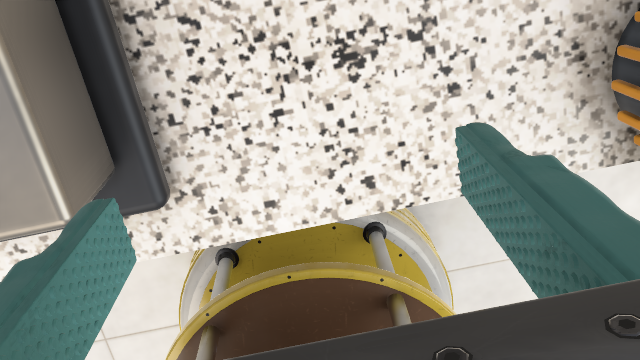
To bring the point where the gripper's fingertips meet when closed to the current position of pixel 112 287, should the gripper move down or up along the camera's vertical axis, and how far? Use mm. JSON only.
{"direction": "down", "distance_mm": 27}

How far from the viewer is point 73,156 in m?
0.273

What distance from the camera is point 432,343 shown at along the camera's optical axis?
70 millimetres

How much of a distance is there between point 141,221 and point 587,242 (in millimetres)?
310

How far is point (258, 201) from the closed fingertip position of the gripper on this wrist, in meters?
0.182

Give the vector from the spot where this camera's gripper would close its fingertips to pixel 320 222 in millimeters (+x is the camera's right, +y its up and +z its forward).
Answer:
(10, -23, 187)

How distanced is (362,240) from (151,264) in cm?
54.4

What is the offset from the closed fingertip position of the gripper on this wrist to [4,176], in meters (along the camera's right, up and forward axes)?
(-0.130, 0.007, 0.064)

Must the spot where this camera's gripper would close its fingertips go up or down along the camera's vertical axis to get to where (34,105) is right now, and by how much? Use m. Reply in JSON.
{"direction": "up", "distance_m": 0.038}

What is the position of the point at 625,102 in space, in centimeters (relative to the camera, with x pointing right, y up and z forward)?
(18.4, 4.7, 34.0)

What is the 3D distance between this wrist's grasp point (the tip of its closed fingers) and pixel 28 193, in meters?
0.138

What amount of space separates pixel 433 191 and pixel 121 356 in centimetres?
130.6

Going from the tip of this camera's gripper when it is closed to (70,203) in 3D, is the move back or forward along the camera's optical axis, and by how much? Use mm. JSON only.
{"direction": "forward", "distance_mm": 76}

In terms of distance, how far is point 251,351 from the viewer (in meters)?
0.926

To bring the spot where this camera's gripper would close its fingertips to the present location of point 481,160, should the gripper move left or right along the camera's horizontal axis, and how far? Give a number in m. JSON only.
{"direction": "right", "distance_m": 0.054}

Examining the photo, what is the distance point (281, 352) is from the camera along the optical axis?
7.4 centimetres

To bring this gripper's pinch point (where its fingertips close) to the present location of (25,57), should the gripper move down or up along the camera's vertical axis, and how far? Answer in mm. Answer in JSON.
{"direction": "up", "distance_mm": 59}

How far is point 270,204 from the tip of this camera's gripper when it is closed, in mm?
182

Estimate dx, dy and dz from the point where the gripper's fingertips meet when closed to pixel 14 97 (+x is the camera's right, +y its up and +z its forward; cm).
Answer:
(-11.9, 4.0, 5.2)

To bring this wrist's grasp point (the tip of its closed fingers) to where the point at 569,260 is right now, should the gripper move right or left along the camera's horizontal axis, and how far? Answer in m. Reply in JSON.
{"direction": "right", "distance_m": 0.055}
